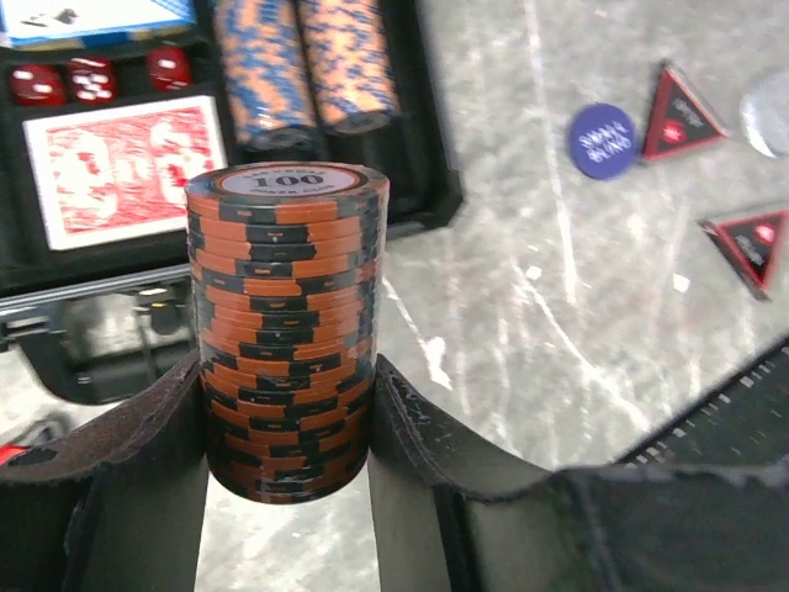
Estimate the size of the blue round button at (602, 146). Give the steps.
Real size: about 4.8 cm
Edge pixels: (602, 104), (602, 179)
Size in the image = 179 - 104 = 75 px
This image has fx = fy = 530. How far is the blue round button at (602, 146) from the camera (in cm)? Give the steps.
Distance from the camera = focal length * real size / size in the image = 530 * 4.8 / 75 = 33.9 cm
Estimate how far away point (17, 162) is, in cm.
26.0
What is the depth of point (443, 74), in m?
0.321
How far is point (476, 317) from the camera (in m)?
0.327
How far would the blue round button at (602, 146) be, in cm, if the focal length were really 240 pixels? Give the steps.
Distance from the camera = focal length * real size / size in the image = 240 * 4.8 / 75 = 15.4 cm
